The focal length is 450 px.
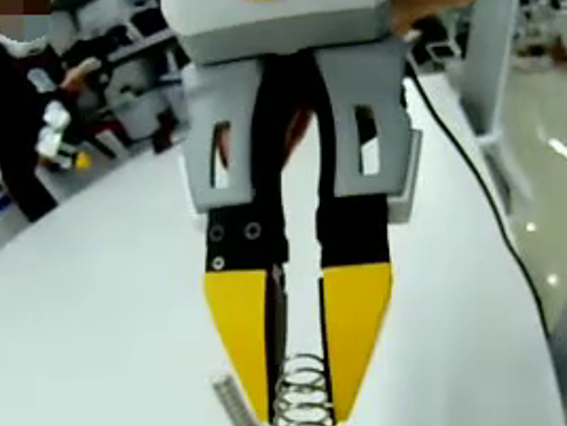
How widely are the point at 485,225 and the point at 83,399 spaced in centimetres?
46.2

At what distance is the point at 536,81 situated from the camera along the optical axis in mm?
3939

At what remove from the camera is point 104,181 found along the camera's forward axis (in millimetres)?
1419

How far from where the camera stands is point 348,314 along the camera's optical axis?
0.414 ft

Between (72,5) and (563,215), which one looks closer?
(563,215)

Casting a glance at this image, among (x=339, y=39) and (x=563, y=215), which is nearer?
(x=339, y=39)

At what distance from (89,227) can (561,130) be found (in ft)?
10.10

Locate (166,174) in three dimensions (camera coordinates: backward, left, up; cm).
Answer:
(-118.4, 31.6, 10.6)

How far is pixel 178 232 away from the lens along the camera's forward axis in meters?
0.73

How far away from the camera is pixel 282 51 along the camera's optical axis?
15.8 cm

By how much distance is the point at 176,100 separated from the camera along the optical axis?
257.8 cm

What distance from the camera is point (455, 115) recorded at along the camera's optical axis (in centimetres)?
91.7

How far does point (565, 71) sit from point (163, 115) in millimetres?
4177

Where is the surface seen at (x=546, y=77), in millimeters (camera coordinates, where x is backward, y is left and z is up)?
(-3986, -2743, 1478)

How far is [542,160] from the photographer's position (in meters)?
2.39

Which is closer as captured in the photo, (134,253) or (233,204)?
(233,204)

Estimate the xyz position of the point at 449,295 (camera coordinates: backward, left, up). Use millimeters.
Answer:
(-376, -148, -72)

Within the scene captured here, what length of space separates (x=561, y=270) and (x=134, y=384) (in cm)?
161.6

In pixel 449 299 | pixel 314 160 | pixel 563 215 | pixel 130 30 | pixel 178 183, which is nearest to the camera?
pixel 449 299

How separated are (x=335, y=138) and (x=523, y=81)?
4.82m

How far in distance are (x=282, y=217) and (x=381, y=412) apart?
0.20 m

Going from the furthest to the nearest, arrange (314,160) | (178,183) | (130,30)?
(130,30) > (178,183) > (314,160)

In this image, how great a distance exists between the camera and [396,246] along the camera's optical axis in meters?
0.48
